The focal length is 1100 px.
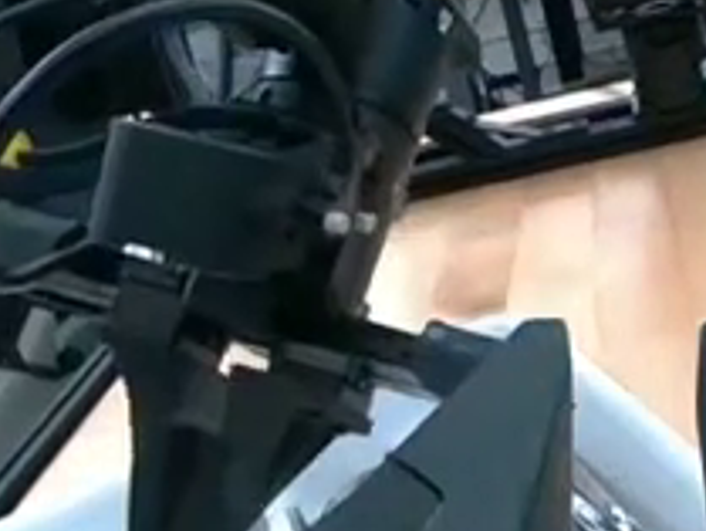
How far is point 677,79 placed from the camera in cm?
73.6

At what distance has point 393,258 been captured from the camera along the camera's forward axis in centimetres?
70.9

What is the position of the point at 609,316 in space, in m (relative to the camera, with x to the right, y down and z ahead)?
(0.129, 0.025, 0.536)

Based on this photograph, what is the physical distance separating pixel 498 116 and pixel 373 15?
21.13 inches

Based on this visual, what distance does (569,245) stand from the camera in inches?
24.90

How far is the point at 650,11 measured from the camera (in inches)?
27.96

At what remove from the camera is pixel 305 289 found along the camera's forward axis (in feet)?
1.10

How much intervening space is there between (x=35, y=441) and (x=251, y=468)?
32.7cm

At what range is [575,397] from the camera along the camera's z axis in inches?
15.09

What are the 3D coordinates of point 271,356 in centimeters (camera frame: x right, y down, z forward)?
(-2.2, 2.6, 33.4)

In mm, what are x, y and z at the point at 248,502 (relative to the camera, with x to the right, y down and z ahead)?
(-29, 69, 338)

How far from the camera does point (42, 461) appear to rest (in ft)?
2.01

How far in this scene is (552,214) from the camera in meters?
0.69

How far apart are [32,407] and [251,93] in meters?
0.39

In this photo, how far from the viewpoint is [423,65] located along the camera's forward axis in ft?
1.17

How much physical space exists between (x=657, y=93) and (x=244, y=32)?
49.2 cm

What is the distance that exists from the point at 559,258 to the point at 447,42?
27.3 cm
